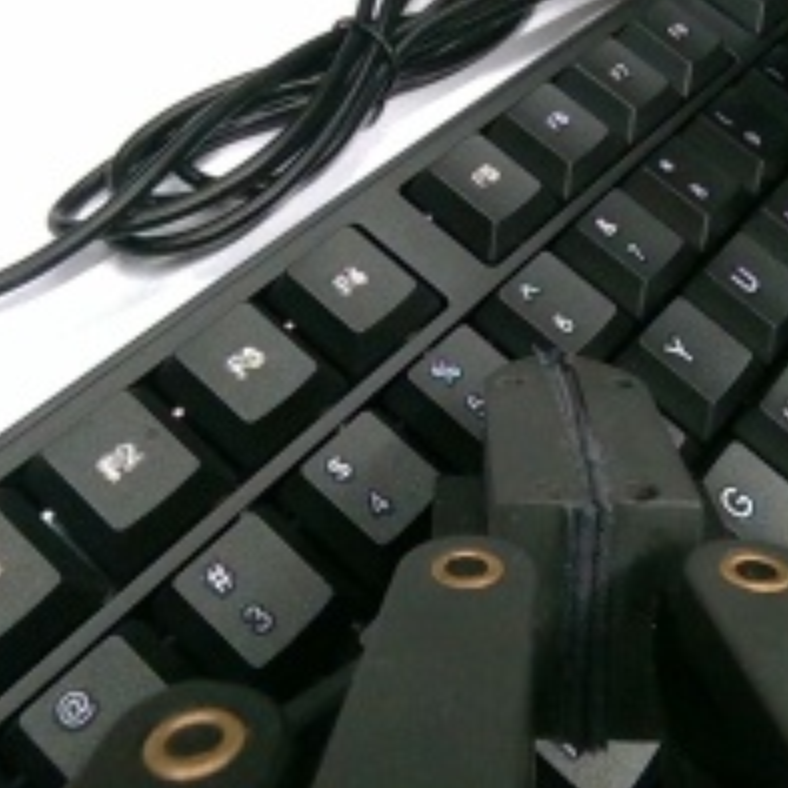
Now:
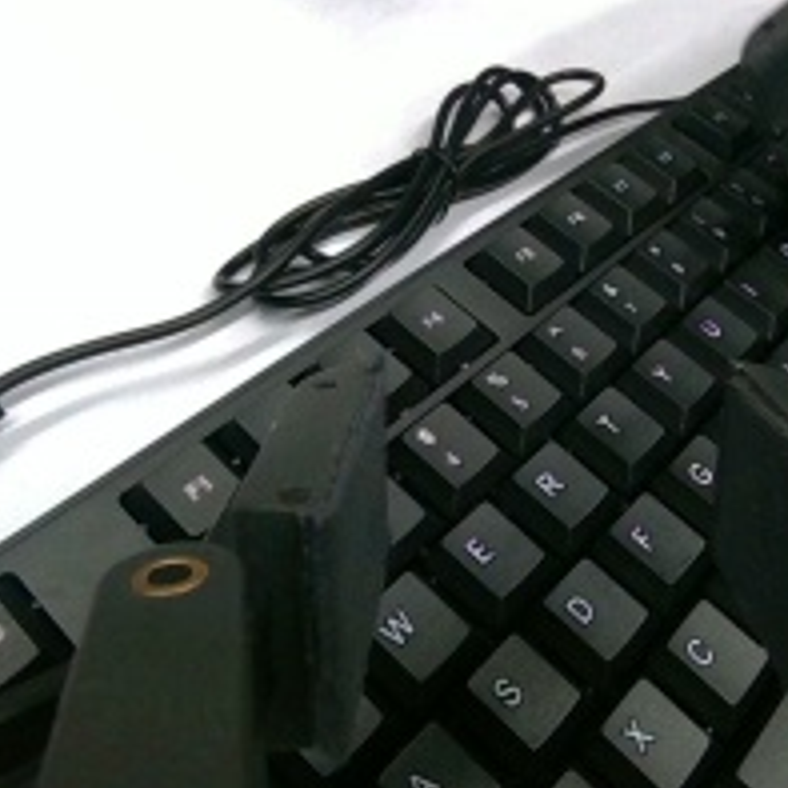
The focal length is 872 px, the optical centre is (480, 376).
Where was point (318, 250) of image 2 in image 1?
[198, 168]
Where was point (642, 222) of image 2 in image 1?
[647, 123]
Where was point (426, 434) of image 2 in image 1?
[337, 462]
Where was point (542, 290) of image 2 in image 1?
[510, 227]
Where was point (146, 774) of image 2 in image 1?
on the gripper
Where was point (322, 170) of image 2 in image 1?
[210, 50]
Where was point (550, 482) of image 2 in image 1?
hidden
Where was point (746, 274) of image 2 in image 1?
out of view
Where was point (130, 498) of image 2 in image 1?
out of view
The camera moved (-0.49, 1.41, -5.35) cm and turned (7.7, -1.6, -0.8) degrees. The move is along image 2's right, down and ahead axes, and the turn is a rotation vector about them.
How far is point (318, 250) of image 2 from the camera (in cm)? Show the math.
Same point in image 1: (198, 168)
Lens distortion: small
Corrected for the turn = (198, 168) rotated by (-7.7, 1.6, 0.8) degrees = (233, 286)
Shift in x = 233 − 318 = -85 px
Pixels from centre = 233 − 480 = -247 px
Depth = (focal length × move right − pixels from centre × move ahead) ÷ shift = (872 × (-0.49) − (-247) × (-5.35)) ÷ (-85) = (-427.28 − 1321.45) ÷ (-85) = -1748.73 ÷ (-85) = 20.6 cm
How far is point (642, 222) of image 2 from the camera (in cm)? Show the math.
Same point in image 1: (647, 123)
Lens distortion: small
Corrected for the turn = (647, 123) rotated by (-7.7, 1.6, 0.8) degrees = (670, 247)
Shift in x = 670 − 642 = 28 px
Pixels from centre = 670 − 480 = 190 px
Depth = (focal length × move right − pixels from centre × move ahead) ÷ shift = (872 × (-0.49) − 190 × (-5.35)) ÷ 28 = (-427.28 − (-1016.5)) ÷ 28 = 589.22 ÷ 28 = 21.0 cm
